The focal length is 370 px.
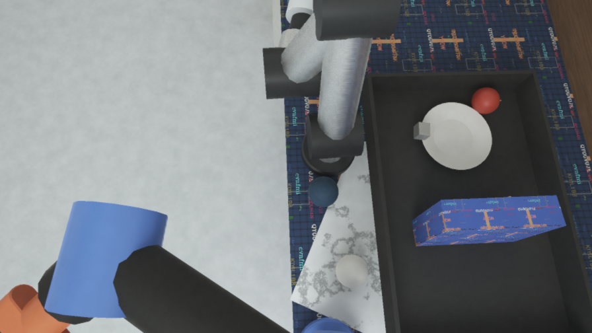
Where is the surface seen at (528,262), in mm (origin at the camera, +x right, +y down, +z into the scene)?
(511, 212, 808)

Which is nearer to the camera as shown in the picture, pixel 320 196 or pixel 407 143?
pixel 320 196

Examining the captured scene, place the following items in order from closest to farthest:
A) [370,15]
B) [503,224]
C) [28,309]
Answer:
[28,309] < [370,15] < [503,224]

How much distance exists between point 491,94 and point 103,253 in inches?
33.24

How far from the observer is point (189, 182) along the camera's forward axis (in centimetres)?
168.8

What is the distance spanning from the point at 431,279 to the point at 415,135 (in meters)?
0.319

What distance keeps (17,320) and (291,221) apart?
505 millimetres

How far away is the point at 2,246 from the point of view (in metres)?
1.577

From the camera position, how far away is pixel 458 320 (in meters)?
0.769

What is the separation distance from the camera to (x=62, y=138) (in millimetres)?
1721

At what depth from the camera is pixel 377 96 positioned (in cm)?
90.5

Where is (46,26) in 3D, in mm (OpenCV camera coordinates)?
(-1278, -716, 1880)

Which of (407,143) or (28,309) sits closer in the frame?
(28,309)

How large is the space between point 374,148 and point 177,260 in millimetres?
527

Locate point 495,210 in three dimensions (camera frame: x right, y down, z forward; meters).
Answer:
(0.364, 0.080, 0.668)

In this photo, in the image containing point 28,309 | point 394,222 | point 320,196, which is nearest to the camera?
point 28,309

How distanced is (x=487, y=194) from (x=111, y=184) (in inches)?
60.03

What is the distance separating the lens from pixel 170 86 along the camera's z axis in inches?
71.47

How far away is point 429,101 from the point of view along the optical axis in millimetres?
907

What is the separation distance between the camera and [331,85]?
0.600 m

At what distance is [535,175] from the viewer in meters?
0.860

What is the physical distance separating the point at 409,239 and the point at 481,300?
19.3 cm

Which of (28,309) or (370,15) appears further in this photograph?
(370,15)
